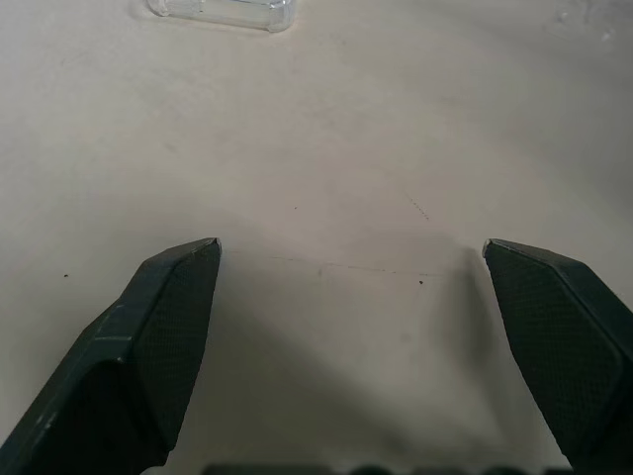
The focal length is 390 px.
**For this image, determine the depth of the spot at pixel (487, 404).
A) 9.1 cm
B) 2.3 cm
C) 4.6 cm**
A

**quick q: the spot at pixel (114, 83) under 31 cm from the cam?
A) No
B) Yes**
B

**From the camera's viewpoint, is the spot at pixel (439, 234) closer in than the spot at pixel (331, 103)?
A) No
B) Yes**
B

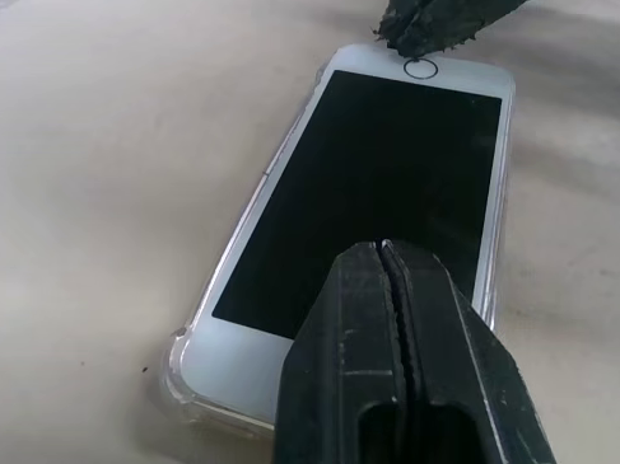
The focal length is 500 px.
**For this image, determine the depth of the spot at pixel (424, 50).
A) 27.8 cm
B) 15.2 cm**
B

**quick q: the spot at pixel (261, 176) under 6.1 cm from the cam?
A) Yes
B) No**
B

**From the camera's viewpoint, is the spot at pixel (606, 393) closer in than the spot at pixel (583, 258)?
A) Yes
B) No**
A

